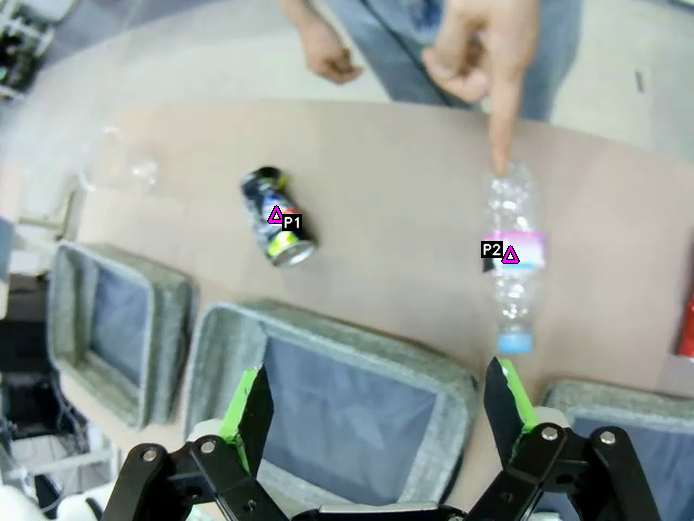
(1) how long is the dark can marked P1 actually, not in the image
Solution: About 0.115 m.
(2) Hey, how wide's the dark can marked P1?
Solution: About 0.055 m.
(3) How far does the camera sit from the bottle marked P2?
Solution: About 0.313 m.
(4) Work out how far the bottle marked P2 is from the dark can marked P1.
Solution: About 0.241 m.
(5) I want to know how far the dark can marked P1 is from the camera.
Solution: About 0.419 m.
